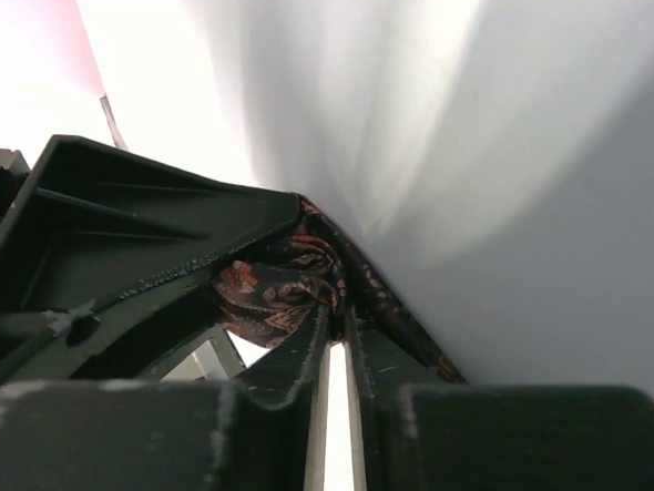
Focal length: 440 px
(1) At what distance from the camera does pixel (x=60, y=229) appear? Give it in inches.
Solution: 5.5 inches
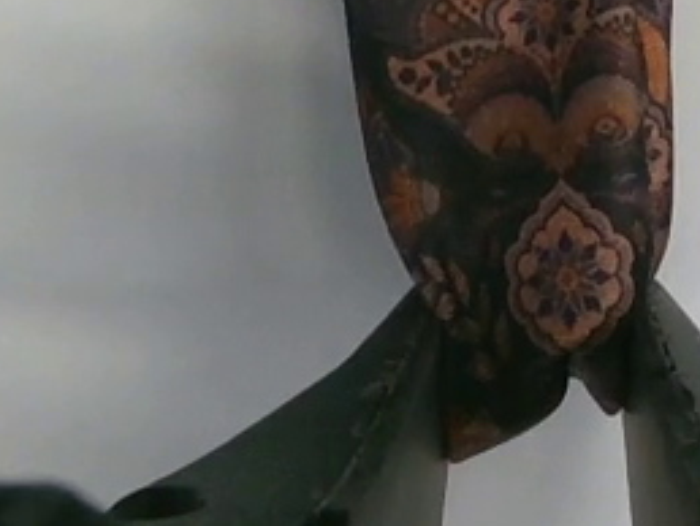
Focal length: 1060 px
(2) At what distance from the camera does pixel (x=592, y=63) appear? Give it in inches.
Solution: 4.7 inches
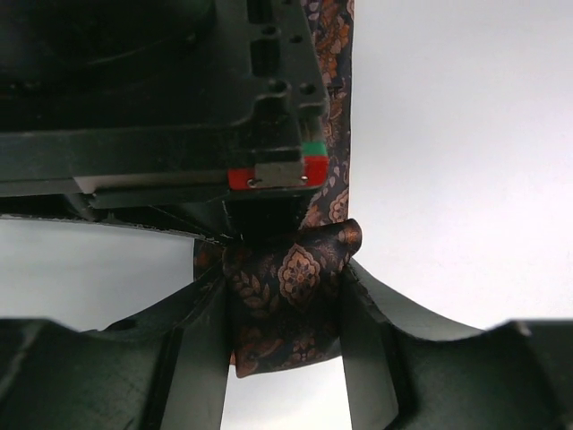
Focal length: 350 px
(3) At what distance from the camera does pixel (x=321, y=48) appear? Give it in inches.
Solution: 5.8 inches
